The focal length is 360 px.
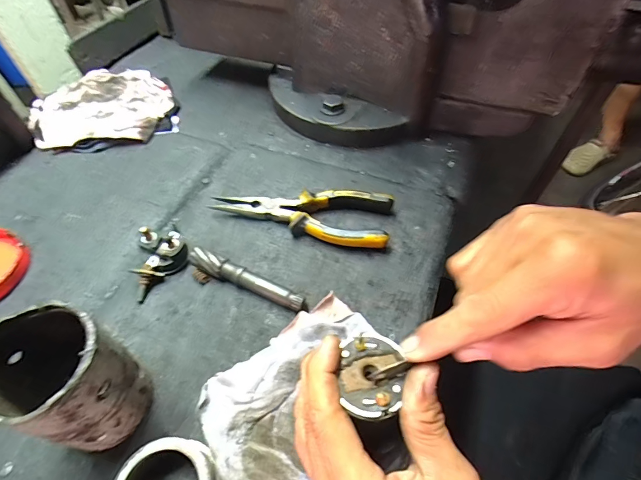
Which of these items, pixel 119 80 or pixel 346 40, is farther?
pixel 119 80

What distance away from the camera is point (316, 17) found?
1.316 feet

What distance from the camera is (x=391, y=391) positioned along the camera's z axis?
204 millimetres

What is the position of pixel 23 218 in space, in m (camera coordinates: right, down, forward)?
(-0.329, -0.024, 0.394)

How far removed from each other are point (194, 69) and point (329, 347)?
57.0 cm

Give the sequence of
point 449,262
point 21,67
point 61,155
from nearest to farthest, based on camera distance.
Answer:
point 449,262
point 61,155
point 21,67

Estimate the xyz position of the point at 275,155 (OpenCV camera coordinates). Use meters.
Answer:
(-0.059, -0.110, 0.460)

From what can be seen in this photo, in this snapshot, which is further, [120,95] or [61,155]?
[120,95]

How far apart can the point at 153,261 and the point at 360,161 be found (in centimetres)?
26.1

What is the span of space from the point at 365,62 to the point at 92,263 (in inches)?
14.61

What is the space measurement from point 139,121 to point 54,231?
0.18 m

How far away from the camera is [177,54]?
0.63 metres

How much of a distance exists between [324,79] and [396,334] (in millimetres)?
328

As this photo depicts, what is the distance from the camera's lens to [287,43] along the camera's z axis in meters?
0.46

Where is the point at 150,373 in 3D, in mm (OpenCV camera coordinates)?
(-141, 111, 295)

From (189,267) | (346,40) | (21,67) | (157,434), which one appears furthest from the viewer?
(21,67)

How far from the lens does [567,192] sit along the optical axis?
164.6cm

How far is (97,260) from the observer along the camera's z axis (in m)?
0.36

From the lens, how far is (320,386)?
0.20 meters

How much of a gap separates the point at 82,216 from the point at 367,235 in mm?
314

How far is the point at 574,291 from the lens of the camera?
0.16 meters

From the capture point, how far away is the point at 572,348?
0.17m

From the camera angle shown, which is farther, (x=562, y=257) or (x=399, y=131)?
(x=399, y=131)
